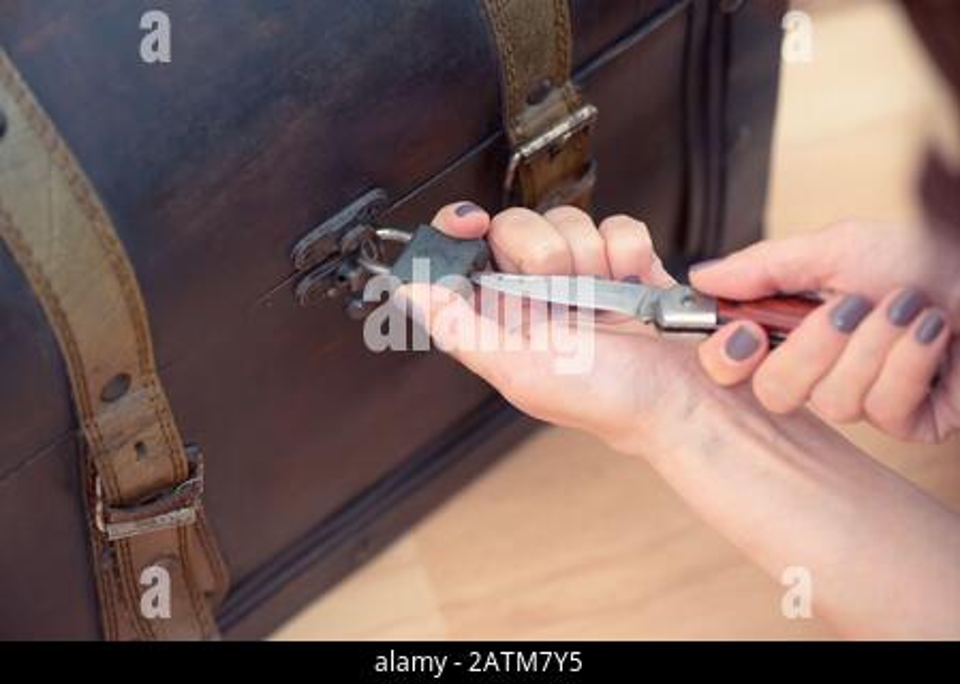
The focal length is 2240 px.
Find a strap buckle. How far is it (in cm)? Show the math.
Location: (155, 505)
Opposite edges: (97, 529), (202, 484)
Size in pixels = √((202 − 97)² + (529 − 484)²) = 114 px
Real size ≈ 4.0 cm
Depth = focal length × real size / size in pixels = 2240 × 4.0 / 114 = 78.6 cm
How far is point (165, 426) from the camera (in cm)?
78.1
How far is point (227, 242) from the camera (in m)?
0.764
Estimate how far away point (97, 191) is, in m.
0.731
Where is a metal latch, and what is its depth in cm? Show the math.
Location: (345, 255)
Opposite edges: (306, 304), (385, 193)
Size in pixels = √((385 − 306)² + (304 − 193)²) = 136 px
Real size ≈ 4.9 cm
Depth = focal length × real size / size in pixels = 2240 × 4.9 / 136 = 80.7 cm
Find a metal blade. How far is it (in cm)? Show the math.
Location: (578, 291)
Opposite edges: (473, 278), (655, 302)
Size in pixels = √((655 − 473)² + (302 − 278)²) = 184 px
Real size ≈ 6.1 cm
Depth = focal length × real size / size in pixels = 2240 × 6.1 / 184 = 74.3 cm
